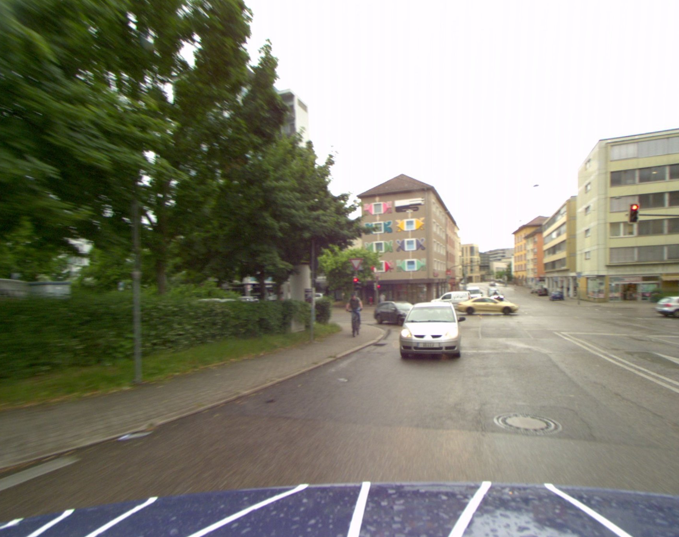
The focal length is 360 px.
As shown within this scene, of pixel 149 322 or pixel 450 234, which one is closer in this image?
pixel 149 322

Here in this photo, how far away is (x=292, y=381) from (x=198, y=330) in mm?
4102

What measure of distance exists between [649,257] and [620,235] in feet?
12.8

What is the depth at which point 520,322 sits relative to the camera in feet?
67.6

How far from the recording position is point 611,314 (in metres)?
25.4

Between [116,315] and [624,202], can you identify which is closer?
[116,315]

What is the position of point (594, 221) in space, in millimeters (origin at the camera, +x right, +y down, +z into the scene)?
(32370, -5966, 43267)

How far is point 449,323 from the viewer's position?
32.9 ft

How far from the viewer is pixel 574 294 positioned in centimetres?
5572

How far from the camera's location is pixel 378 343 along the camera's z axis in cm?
1407

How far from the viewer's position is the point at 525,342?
12378 mm

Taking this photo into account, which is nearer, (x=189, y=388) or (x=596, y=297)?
(x=189, y=388)

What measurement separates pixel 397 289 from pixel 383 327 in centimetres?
2814

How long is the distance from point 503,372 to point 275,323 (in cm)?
837

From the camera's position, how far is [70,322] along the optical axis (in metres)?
7.03

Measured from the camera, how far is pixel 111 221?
8815 mm

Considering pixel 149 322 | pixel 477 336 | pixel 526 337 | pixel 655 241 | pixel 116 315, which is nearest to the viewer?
pixel 116 315

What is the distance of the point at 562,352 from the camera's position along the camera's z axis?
1001cm

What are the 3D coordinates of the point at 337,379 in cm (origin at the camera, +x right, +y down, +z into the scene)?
(-2, 255, 799)

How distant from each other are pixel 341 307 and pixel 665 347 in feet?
116

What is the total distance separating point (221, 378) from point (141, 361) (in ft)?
7.33

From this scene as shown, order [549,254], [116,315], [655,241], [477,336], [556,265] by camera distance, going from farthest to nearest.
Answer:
1. [549,254]
2. [556,265]
3. [655,241]
4. [477,336]
5. [116,315]

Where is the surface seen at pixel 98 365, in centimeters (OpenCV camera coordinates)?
(-497, 205, 766)
